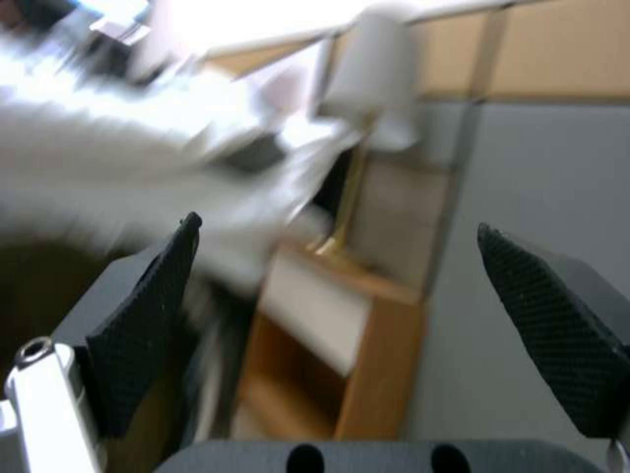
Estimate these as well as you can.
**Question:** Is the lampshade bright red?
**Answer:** No, the lampshade is a pale whitish grey.

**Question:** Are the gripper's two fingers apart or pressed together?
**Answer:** Wide apart

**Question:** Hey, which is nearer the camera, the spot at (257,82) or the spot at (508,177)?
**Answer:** The spot at (508,177)

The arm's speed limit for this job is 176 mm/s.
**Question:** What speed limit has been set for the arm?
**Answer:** The arm's speed limit is 176 mm/s.

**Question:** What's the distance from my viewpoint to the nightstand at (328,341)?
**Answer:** 819 mm

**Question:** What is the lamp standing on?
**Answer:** The lamp is standing on a wooden nightstand.

